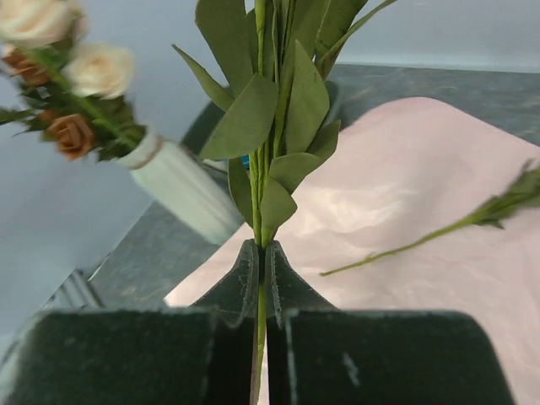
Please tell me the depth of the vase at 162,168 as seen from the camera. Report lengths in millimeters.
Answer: 454
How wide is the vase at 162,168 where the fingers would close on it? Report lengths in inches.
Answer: 3
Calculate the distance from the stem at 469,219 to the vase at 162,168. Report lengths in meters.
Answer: 0.41
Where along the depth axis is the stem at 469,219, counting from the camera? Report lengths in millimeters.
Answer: 410
